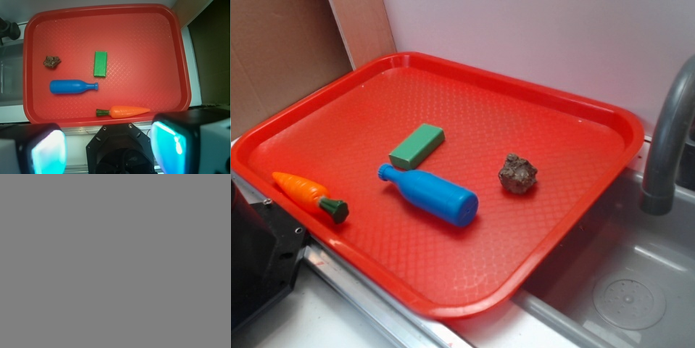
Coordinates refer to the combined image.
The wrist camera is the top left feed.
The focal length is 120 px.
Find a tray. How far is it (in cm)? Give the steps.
Pixel: (155, 44)
Edge pixels: (23, 71), (185, 58)
Apparent size = sqrt((185 - 23)^2 + (71 - 58)^2) = 163 px
Actual size ≈ 39.4 cm
Depth = focal length * actual size / apparent size = 120 * 39.4 / 163 = 29.0 cm
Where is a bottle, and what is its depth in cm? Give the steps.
Pixel: (72, 87)
Edge pixels: (49, 87), (98, 87)
Apparent size = 98 - 49 = 49 px
Actual size ≈ 10.9 cm
Depth = focal length * actual size / apparent size = 120 * 10.9 / 49 = 26.7 cm
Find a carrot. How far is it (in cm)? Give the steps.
Pixel: (124, 111)
Edge pixels: (96, 112), (146, 112)
Apparent size = 146 - 96 = 50 px
Actual size ≈ 11.6 cm
Depth = focal length * actual size / apparent size = 120 * 11.6 / 50 = 27.8 cm
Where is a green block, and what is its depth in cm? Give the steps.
Pixel: (100, 63)
Edge pixels: (99, 76), (100, 51)
Apparent size = sqrt((100 - 99)^2 + (76 - 51)^2) = 25 px
Actual size ≈ 6.1 cm
Depth = focal length * actual size / apparent size = 120 * 6.1 / 25 = 29.3 cm
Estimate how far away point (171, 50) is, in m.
0.296
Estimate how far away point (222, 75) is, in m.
0.221
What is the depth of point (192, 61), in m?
0.297
